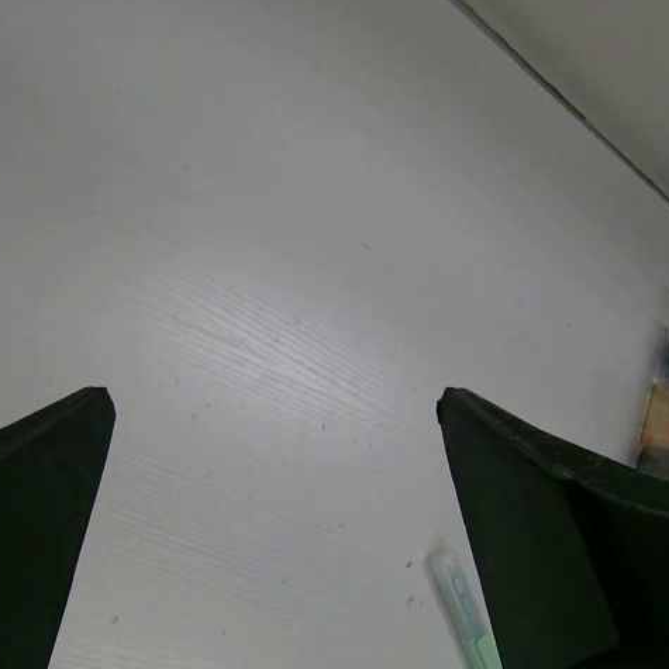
| the green marker @ (451, 580) lateral offset | 0.129 metres to the right |
